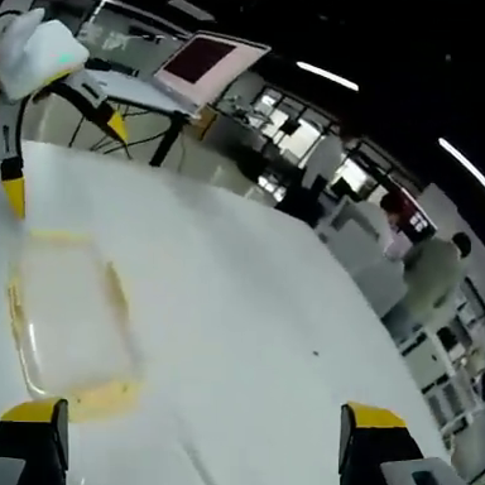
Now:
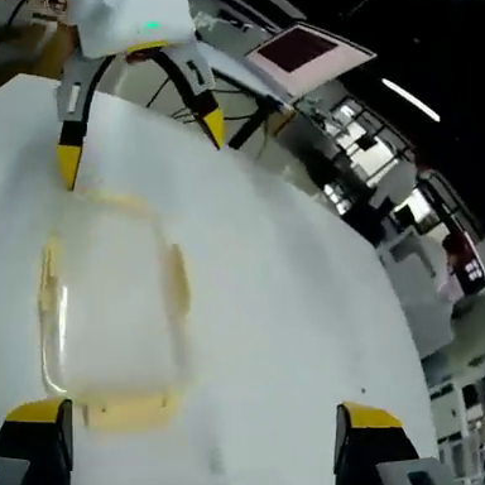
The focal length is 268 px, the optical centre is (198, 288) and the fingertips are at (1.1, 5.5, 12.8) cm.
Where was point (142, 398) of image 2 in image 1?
[105, 387]
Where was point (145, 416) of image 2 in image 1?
[112, 402]
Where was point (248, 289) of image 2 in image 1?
[183, 288]
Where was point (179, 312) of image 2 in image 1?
[122, 315]
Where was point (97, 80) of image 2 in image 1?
[21, 121]
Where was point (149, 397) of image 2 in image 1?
[111, 385]
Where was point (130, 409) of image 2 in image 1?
[99, 397]
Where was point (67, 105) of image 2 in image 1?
[2, 147]
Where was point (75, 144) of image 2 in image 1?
[17, 177]
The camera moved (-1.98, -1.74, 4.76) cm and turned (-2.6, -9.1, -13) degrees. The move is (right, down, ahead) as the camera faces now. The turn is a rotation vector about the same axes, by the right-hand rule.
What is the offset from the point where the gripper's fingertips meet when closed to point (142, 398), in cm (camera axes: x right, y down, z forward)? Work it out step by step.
Match in image 1: (105, 387)
Lens distortion: noticeable, but triangulation still works here
Without the rotation = (105, 387) rotated by (2.6, 9.1, 13) degrees = (134, 352)
Parallax in y = 352 - 398 = -46 px
Pixels from centre = 352 - 288 = 64 px
Depth = (focal length * move down - pixels from centre * move ahead) / parallax = (268 * (-1.74) - 64 * 4.76) / (-46) = (-466.32 - 304.64) / (-46) = -770.96 / (-46) = 16.8 cm
Right of the camera ≈ -3.8 cm
Down from the camera ≈ 7.5 cm
Offset = (right, down, depth) - fingertips = (-3.8, 7.5, 16.8) - (1.1, 5.5, 12.8) = (-4.9, 2.0, 4.0) cm
If I closed now, would that point be between the fingertips? no
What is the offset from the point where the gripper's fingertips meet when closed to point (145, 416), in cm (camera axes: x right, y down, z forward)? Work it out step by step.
Match in image 1: (112, 402)
Lens distortion: noticeable, but triangulation still works here
Without the rotation = (112, 402) rotated by (2.6, 9.1, 13) degrees = (137, 367)
Parallax in y = 367 - 416 = -49 px
Pixels from centre = 367 - 288 = 79 px
Depth = (focal length * move down - pixels from centre * move ahead) / parallax = (268 * (-1.74) - 79 * 4.76) / (-49) = (-466.32 - 376.04) / (-49) = -842.36 / (-49) = 17.2 cm
Right of the camera ≈ -3.7 cm
Down from the camera ≈ 9.1 cm
Offset = (right, down, depth) - fingertips = (-3.7, 9.1, 17.2) - (1.1, 5.5, 12.8) = (-4.8, 3.6, 4.4) cm
If I closed now, would that point be between the fingertips? no
